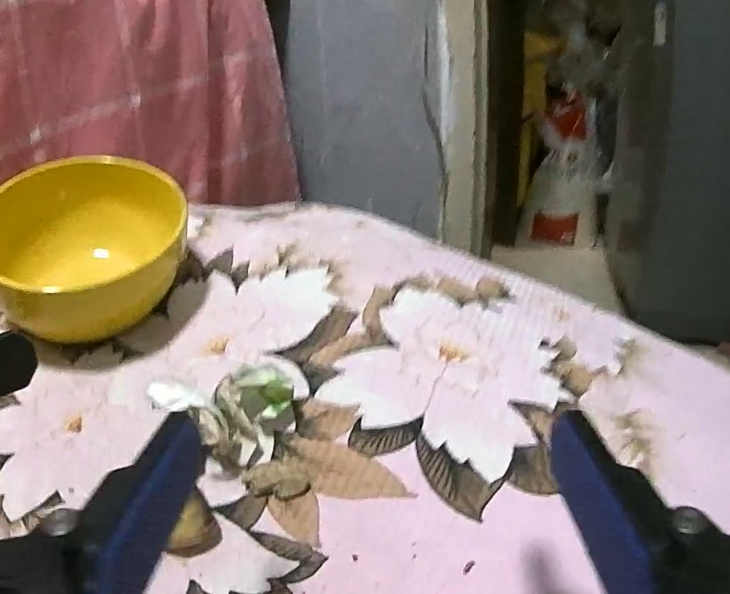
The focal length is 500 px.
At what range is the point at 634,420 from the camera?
0.20 metres

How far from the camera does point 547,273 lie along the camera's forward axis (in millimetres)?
1363

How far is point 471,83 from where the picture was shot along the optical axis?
0.58m

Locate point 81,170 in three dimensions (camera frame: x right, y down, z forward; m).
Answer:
(-0.199, -0.088, 0.297)

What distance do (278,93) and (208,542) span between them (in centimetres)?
53.0

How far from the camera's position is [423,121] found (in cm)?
61.8

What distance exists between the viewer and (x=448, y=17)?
540 mm

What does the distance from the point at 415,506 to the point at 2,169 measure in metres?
0.34

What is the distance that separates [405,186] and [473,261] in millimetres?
383

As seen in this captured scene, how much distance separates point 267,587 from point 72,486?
0.326 feet

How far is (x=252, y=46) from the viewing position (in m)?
0.50

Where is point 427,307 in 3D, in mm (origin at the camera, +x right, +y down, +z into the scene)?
(33, 6, 254)

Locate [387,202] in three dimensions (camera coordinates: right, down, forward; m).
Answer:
(0.032, -0.134, 0.691)

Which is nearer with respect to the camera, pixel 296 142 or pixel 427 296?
pixel 427 296

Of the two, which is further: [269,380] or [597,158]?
[597,158]

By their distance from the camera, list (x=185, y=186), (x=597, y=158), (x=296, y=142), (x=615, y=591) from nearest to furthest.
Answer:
(x=615, y=591), (x=185, y=186), (x=296, y=142), (x=597, y=158)

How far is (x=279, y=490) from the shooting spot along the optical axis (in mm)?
191

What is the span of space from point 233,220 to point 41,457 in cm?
22.8

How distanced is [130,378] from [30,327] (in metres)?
0.07

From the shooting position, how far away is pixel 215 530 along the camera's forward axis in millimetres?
174

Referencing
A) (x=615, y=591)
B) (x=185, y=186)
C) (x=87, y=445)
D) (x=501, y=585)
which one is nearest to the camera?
(x=615, y=591)

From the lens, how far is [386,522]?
0.18 meters

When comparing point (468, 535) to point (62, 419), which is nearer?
point (468, 535)
